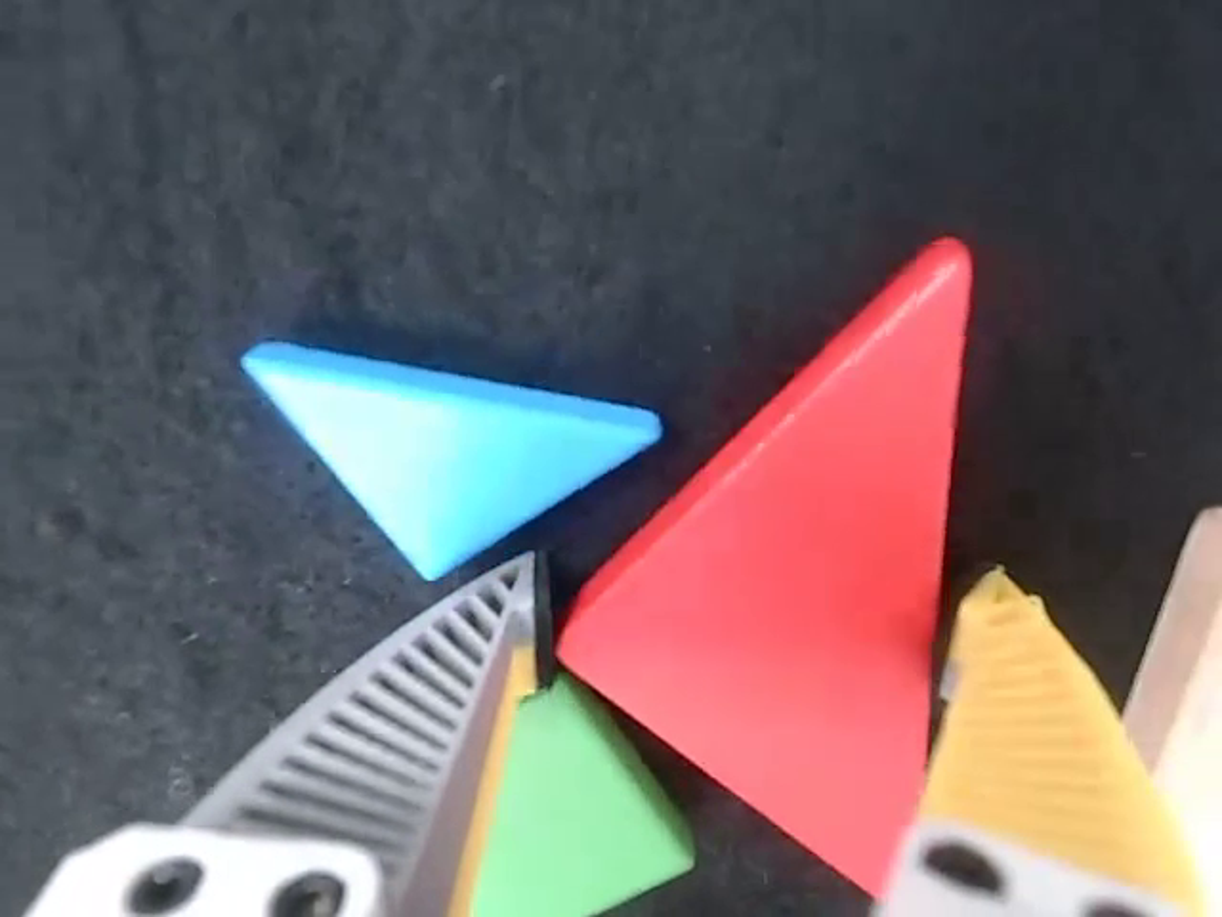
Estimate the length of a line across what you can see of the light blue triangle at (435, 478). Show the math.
Real size ≈ 2.4 cm
Opposite edges: (418, 574), (455, 375)
Size in the image = √((455 − 418)² + (574 − 375)²) = 202 px
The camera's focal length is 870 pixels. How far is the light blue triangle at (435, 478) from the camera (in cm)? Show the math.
Depth = focal length × real size ÷ size in the image = 870 × 2.4 ÷ 202 = 10.3 cm
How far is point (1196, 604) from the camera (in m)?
0.11
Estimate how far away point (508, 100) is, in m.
0.09
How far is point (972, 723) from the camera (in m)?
0.09
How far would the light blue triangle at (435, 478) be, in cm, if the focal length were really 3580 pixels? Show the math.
Depth = focal length × real size ÷ size in the image = 3580 × 2.4 ÷ 202 = 42.5 cm
